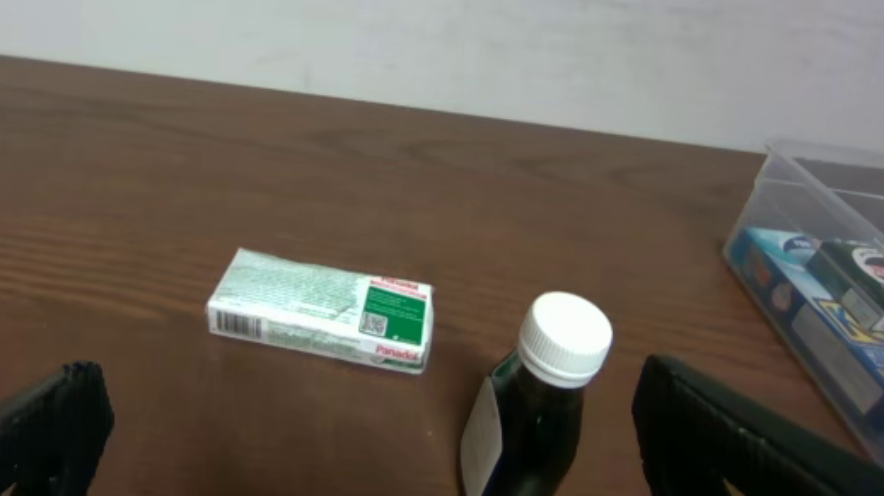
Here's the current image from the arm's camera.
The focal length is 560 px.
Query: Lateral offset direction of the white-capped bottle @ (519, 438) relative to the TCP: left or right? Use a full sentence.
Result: The white-capped bottle @ (519, 438) is positioned to the gripper's right.
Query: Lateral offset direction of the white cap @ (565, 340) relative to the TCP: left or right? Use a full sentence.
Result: The white cap @ (565, 340) is positioned to the gripper's right.
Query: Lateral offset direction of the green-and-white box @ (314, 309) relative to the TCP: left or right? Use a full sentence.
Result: The green-and-white box @ (314, 309) is positioned to the gripper's left.
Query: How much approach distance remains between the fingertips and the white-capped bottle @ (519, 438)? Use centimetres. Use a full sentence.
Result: Along the gripper's pointing direction, the white-capped bottle @ (519, 438) lies ahead of the fingertips by 7.6 cm.
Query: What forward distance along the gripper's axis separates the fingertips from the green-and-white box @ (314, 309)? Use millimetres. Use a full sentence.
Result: Along the tool axis, the green-and-white box @ (314, 309) sits beyond the tool tip by 173 mm.
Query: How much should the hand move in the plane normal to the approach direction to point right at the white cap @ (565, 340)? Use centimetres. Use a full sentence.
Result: Aligning the claw with the white cap @ (565, 340) in the gripper frame takes 7.3 cm right and 6.0 cm down.
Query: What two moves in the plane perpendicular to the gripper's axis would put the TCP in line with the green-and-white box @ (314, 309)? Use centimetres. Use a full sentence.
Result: The sideways and vertical offset from the gripper's axis to the green-and-white box @ (314, 309) is 2.4 cm left and 12.0 cm down.
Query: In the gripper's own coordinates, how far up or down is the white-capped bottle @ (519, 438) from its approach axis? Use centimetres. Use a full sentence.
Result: The gripper's vertical error to the white-capped bottle @ (519, 438), expressed in its own frame, is 10.5 cm down.
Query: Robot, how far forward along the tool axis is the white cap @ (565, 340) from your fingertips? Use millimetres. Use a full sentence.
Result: The approach-axis offset between the TCP and the white cap @ (565, 340) is 80 mm.
